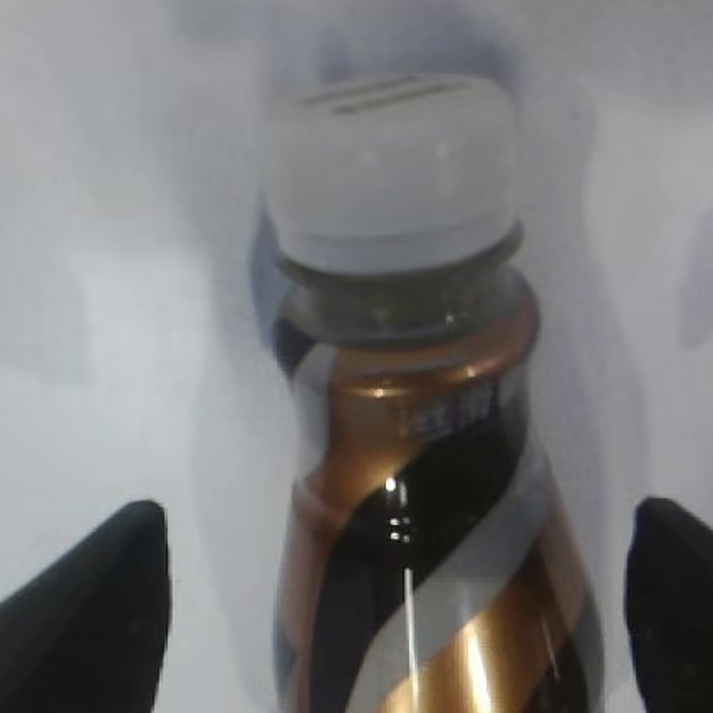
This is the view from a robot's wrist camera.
[request] For the TCP to reach the bottle at x=425, y=604, what translation is needed in the TCP frame? Use cm. Use signs: + is left and up and forward.
[reply] (-0.3, -0.1, -0.8)
